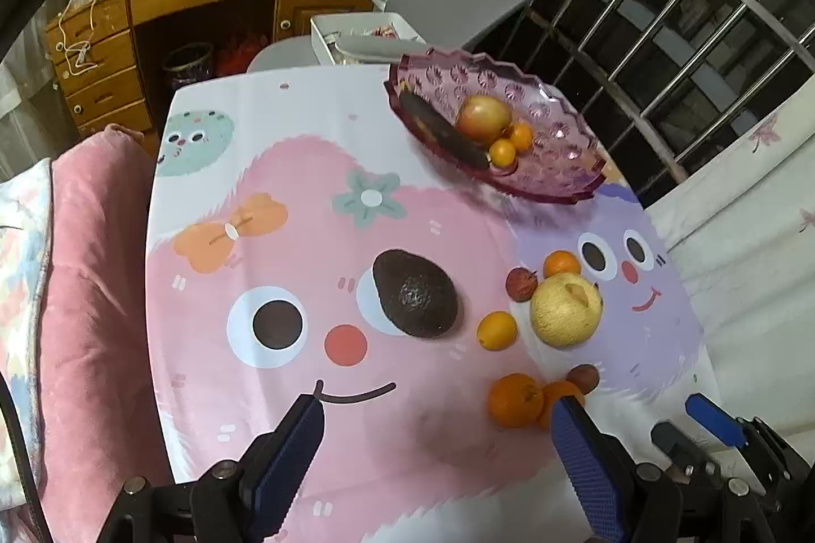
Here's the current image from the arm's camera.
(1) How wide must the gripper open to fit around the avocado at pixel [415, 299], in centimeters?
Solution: The avocado at pixel [415, 299]: about 5.7 cm.
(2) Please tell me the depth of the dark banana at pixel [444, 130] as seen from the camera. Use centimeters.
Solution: Its depth is about 29.7 cm.
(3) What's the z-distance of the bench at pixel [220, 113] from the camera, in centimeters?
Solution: 31.0 cm, roughly.
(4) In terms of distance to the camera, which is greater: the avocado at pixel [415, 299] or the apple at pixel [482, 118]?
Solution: The apple.
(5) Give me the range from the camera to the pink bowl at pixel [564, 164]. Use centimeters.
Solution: I'd estimate 39.2 cm.
